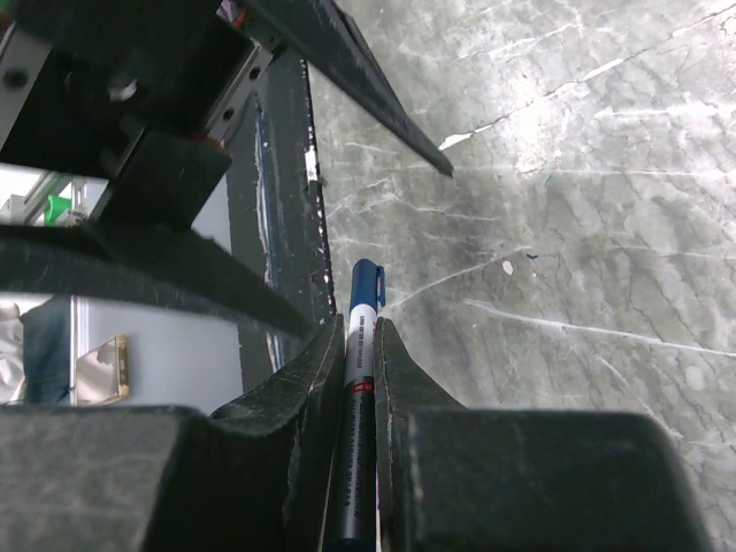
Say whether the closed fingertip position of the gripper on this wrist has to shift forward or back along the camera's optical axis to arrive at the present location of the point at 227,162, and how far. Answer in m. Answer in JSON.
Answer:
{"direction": "forward", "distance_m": 0.043}

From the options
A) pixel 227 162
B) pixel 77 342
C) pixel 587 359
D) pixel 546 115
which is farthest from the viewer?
pixel 77 342

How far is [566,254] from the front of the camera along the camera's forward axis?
0.229 metres

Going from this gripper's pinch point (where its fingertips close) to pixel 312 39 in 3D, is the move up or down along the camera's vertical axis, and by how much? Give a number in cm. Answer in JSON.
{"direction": "up", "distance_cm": 8.6}

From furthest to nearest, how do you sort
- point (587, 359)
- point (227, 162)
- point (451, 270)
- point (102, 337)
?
point (102, 337) → point (451, 270) → point (587, 359) → point (227, 162)

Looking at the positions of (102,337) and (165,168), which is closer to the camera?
(165,168)

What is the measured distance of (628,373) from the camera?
206 millimetres

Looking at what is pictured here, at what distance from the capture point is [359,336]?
0.149 meters

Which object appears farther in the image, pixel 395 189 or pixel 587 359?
pixel 395 189

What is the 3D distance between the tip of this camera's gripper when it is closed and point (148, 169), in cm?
9.7

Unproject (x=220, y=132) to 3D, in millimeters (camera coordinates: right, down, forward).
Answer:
(-64, -58, 184)

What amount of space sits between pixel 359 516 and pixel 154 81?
0.136 m

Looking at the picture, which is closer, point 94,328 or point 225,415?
point 225,415

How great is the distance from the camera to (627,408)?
20.6cm

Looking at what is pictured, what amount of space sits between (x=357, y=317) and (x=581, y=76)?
0.583 ft

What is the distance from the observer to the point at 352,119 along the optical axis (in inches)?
13.24

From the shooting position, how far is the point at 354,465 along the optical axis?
9.9cm

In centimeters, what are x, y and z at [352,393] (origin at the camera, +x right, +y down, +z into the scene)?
(-0.6, 3.2, 12.0)

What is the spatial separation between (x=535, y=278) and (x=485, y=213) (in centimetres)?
4.8

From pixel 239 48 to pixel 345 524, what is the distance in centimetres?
16.3

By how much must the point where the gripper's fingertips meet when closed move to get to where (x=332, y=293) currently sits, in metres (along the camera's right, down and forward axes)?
(-0.027, -0.004, 0.185)

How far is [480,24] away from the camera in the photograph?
27.3cm

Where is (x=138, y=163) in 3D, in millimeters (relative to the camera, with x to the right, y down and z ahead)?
(-84, -39, 159)

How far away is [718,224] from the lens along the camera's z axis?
0.190 metres

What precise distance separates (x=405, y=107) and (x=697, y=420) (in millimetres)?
239

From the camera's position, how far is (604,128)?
0.222 m

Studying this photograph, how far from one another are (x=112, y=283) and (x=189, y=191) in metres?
0.054
